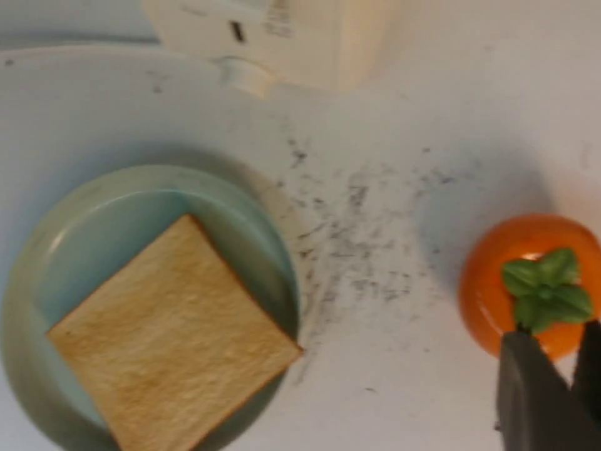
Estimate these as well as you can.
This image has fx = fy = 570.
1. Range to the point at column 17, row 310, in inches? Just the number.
15.0
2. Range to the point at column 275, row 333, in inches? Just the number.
13.4
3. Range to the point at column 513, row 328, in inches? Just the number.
12.3
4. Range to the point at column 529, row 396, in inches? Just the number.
3.4
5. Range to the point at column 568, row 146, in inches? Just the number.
14.6
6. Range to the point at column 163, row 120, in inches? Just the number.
15.6
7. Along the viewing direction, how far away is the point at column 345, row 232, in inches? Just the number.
15.0
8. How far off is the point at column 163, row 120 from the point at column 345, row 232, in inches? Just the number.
5.8
